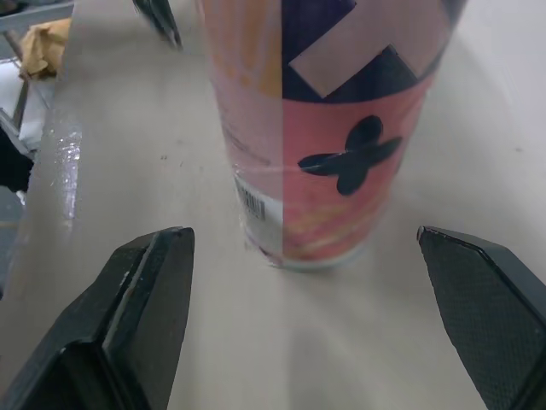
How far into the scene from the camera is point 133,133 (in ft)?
0.595

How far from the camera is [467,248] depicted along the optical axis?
0.260 ft

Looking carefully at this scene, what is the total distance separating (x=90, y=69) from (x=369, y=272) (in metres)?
0.215

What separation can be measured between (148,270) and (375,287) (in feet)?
0.295

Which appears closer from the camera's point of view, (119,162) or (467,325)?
(467,325)

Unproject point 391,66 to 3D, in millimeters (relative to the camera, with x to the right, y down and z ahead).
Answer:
(25, -30, 71)

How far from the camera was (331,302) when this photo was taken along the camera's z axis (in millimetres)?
126

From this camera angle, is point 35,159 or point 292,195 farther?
point 35,159

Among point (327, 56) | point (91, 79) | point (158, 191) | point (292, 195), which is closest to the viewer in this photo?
point (327, 56)

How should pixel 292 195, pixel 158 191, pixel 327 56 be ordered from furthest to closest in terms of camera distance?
1. pixel 158 191
2. pixel 292 195
3. pixel 327 56

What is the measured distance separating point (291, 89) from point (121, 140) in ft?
0.445

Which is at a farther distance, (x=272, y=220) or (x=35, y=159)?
(x=35, y=159)

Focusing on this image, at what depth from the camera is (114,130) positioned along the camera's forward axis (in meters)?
0.183

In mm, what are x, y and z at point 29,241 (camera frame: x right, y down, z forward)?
(-107, 15, 145)

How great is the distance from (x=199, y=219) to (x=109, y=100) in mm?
108

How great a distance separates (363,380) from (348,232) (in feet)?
0.164

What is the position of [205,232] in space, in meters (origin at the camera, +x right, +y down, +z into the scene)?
(-0.030, 0.011, 0.144)

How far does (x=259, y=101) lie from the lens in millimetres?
79

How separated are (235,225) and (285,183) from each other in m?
0.055

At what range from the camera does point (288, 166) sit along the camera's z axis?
0.301 feet

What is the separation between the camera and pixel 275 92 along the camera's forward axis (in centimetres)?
7.5

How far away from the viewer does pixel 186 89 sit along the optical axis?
201 mm

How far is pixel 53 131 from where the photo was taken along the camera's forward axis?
0.608 ft
